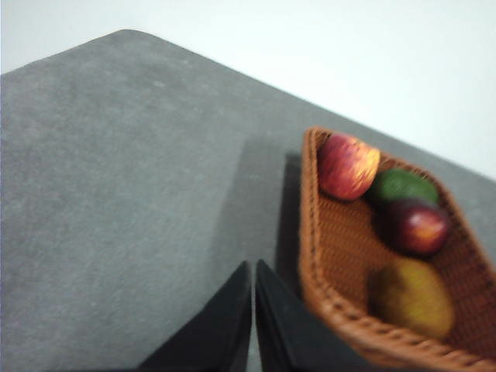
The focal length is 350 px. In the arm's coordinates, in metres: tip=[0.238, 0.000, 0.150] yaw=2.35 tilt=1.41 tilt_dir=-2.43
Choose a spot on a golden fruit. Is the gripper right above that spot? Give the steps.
Golden fruit: pixel (412, 297)
Going straight down, the gripper lands: below the picture
Gap right in the picture ~ 0.153 m
Gap up in the picture ~ 0.094 m
Picture right, in the arm's axes = (cos(yaw), sin(yaw)) = (cos(2.35), sin(2.35)) = (-0.703, 0.711)
Picture up, in the arm's axes = (-sin(yaw), cos(yaw)) = (-0.711, -0.703)
Move = gap right * picture right + gap up * picture up = 0.153 * (-0.703, 0.711) + 0.094 * (-0.711, -0.703) = (-0.174, 0.043) m
New position = tip + move = (0.238, 0.000) + (-0.174, 0.043) = (0.064, 0.043) m
Distance to move = sqrt((-0.174)**2 + 0.043**2) = 0.179 m
Lined up (within 0.02 m)? 0.179 >= 0.02, so no
